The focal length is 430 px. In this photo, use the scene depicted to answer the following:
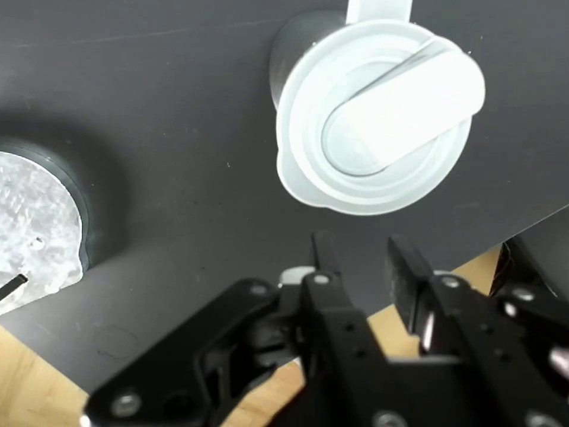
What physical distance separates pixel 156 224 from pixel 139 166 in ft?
0.220

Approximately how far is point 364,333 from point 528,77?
0.421 metres

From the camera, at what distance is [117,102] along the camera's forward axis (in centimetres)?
41.5

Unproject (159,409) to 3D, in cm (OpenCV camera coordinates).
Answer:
(-2.3, 3.6, 8.0)

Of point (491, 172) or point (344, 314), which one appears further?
point (491, 172)

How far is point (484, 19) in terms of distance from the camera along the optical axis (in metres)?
0.397

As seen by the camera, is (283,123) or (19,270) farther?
(19,270)

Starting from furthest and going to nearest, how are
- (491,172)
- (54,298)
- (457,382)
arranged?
(54,298), (491,172), (457,382)

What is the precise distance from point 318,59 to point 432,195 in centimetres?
32.8

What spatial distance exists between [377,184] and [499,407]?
134 millimetres

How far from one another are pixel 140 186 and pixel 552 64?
422 millimetres

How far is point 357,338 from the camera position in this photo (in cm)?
9.4

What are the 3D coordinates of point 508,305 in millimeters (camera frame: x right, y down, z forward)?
(62, 25, 121)

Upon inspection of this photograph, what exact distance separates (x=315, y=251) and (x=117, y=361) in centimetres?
49.0

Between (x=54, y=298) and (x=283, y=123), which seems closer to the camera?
(x=283, y=123)

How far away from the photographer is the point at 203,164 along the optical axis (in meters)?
0.444

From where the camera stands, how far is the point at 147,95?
41.2 centimetres

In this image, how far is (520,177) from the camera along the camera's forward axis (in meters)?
0.465

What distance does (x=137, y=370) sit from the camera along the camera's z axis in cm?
8.9

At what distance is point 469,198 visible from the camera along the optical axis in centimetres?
47.4

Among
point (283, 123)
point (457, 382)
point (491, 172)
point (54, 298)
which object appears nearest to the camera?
point (457, 382)

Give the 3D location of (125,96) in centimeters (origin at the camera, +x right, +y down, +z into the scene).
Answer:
(-15.0, -11.0, 41.2)

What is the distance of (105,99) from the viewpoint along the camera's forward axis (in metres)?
0.413
